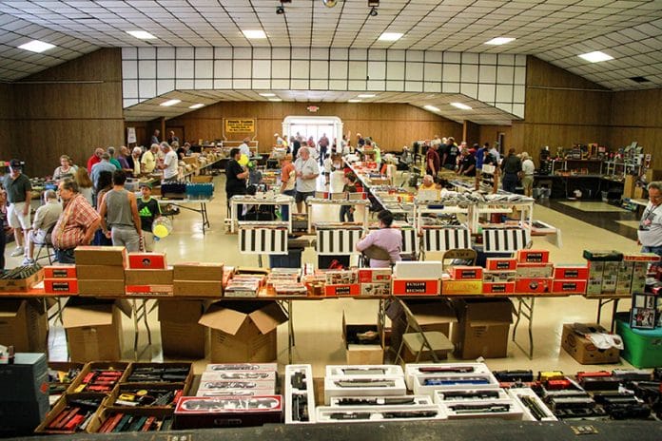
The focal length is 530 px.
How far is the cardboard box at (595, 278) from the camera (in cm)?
521.9
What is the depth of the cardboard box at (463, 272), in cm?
502.3
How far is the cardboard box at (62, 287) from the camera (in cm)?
486.7
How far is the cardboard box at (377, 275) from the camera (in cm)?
500.8
